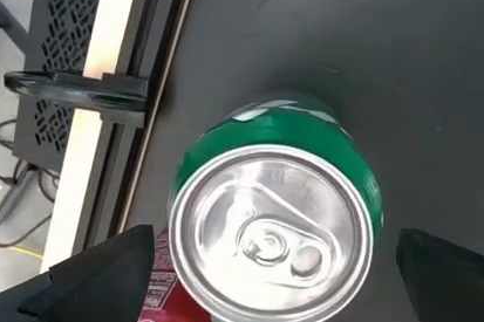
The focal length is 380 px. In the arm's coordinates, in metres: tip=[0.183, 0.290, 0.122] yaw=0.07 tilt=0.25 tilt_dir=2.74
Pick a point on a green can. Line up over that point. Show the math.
Green can: pixel (275, 218)
Spot straight below the gripper: (280, 245)
Offset right in the image ≈ 0.000 m
Offset up in the image ≈ 0.013 m
Image right, in the arm's axes = (cos(yaw), sin(yaw)) = (cos(0.07), sin(0.07)) = (0.998, 0.070)
Image up, in the arm's axes = (-sin(yaw), cos(yaw)) = (-0.070, 0.998)
Move = offset right × image right + offset up × image up = 0.000 × (0.998, 0.070) + 0.013 × (-0.070, 0.998) = (-0.001, 0.013) m
Target = tip + move = (0.183, 0.290) + (-0.001, 0.013) = (0.182, 0.303) m
Length of the move = √((-0.001)² + 0.013²) = 0.013 m
Already lined up (within 0.02 m)? 0.013 < 0.02, so yes
